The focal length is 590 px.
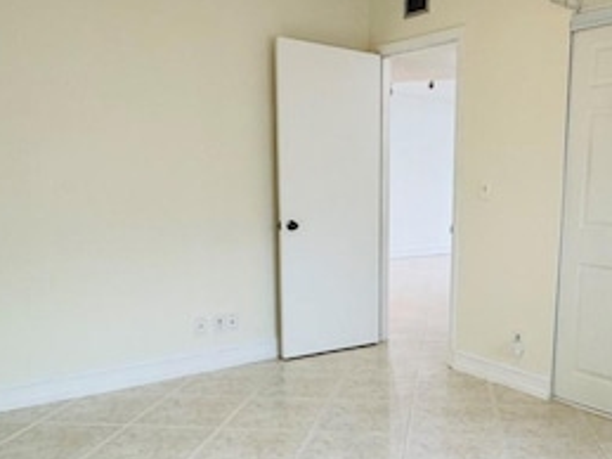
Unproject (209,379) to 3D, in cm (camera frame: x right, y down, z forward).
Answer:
(-54, 96, 378)

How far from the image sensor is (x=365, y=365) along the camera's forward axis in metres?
3.91

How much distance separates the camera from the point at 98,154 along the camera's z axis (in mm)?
3611

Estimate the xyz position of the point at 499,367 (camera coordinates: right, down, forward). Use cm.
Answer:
(123, 87, 342)

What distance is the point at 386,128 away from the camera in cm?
440

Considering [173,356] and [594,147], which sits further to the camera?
[173,356]

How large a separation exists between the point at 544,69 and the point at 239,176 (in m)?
2.00

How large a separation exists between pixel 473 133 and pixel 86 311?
248 centimetres

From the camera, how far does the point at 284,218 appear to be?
13.4ft

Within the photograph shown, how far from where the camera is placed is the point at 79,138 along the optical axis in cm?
356

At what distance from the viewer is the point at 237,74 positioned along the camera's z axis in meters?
4.00

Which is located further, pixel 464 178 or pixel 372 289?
pixel 372 289

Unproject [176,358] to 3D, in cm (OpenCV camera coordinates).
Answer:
(-75, 84, 387)

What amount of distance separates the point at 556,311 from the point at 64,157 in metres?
2.79

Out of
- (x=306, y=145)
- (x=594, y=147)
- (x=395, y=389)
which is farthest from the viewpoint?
(x=306, y=145)

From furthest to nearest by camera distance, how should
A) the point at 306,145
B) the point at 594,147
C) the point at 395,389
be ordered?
the point at 306,145 → the point at 395,389 → the point at 594,147

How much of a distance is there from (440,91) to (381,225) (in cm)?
484

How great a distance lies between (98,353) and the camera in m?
3.64

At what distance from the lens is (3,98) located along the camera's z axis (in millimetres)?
3374

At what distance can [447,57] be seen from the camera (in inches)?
210

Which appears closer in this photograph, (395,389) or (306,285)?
(395,389)

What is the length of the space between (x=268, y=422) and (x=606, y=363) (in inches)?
71.3

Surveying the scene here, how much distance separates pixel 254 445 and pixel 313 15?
2.88 meters
